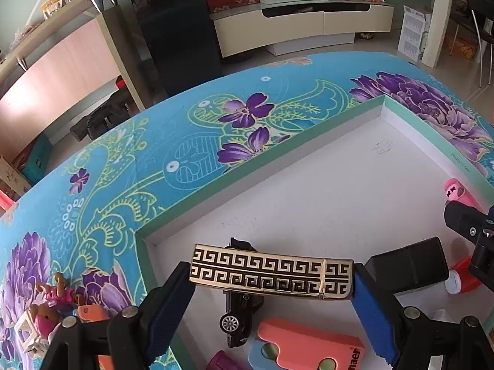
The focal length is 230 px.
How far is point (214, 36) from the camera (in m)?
0.909
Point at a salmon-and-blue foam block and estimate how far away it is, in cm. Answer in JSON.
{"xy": [308, 356], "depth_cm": 11.7}
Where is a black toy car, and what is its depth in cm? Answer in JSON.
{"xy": [240, 317], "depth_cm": 12.5}
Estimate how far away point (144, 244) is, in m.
0.171
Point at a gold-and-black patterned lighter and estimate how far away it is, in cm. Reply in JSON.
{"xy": [272, 273], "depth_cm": 10.5}
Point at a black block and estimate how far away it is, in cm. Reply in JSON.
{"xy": [408, 270], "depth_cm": 11.8}
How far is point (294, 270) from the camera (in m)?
0.105
